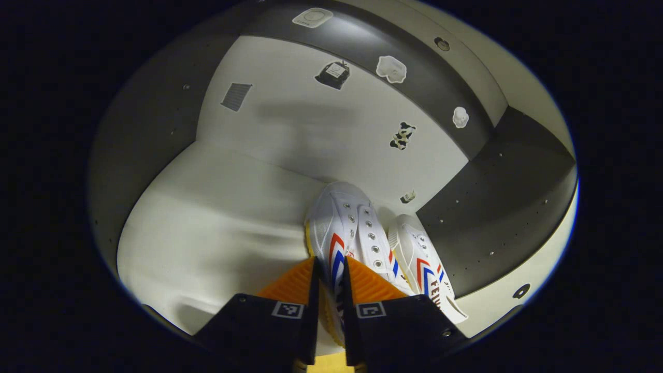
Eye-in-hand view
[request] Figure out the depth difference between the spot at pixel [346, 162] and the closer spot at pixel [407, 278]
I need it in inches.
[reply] 4.1 inches
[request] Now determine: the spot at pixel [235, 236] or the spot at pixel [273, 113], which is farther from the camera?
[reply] the spot at pixel [273, 113]
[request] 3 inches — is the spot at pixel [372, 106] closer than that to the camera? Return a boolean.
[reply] false
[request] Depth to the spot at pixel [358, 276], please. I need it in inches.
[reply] 3.9 inches
